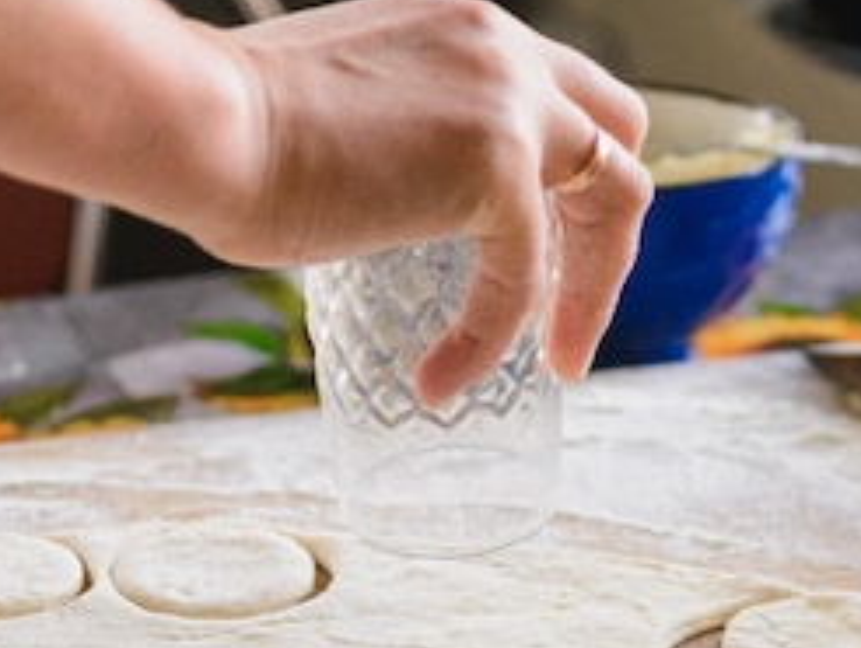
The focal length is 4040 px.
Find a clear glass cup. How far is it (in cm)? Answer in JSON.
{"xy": [411, 439], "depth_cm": 118.8}
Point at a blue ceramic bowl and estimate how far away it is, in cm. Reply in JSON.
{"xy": [701, 222], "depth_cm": 131.0}
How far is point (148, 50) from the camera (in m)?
1.015
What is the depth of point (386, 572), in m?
1.183
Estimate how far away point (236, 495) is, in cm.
123.5
